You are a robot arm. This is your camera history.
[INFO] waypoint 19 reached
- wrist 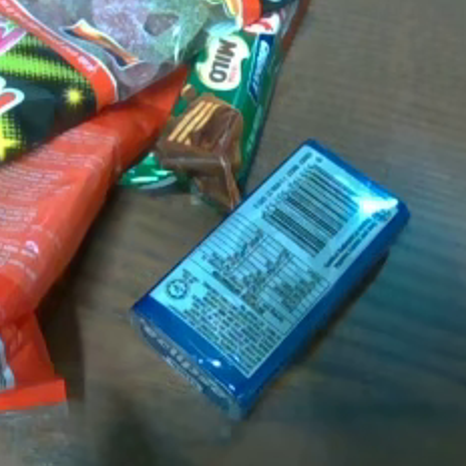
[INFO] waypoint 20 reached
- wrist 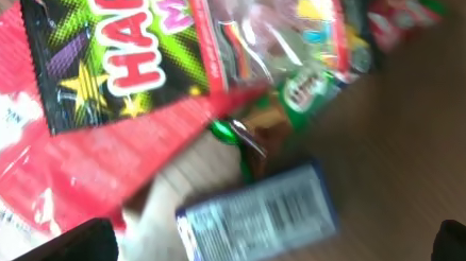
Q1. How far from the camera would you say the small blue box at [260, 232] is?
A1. Its depth is about 0.172 m.

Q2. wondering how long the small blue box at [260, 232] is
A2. Around 0.076 m long.

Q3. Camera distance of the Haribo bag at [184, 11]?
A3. The camera is 0.154 m from the Haribo bag at [184, 11].

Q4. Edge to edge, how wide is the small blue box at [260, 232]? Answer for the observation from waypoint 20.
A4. roughly 0.038 m

